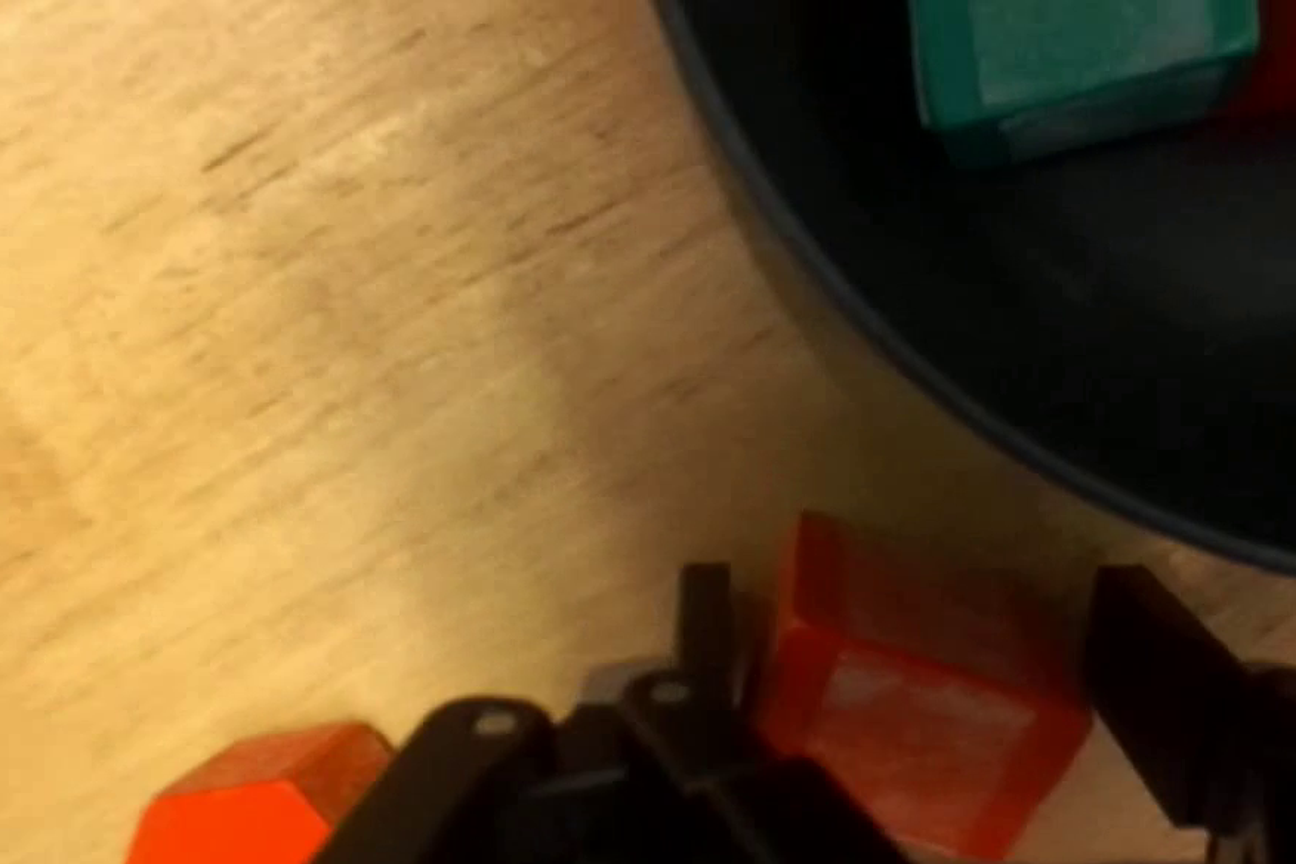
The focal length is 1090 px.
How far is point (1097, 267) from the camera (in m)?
0.16
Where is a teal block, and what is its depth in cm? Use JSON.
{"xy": [1049, 76], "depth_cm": 12.8}
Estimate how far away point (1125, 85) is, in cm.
12.9
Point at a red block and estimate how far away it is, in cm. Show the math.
Position in the image: (918, 693)
Edge pixels: (772, 649), (1078, 748)
Apparent span = sqrt((1078 - 772)^2 + (748 - 649)^2) = 322 px
Real span ≈ 4.3 cm
Depth = focal length * real span / apparent span = 1090 * 4.3 / 322 = 14.6 cm
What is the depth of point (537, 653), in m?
0.17
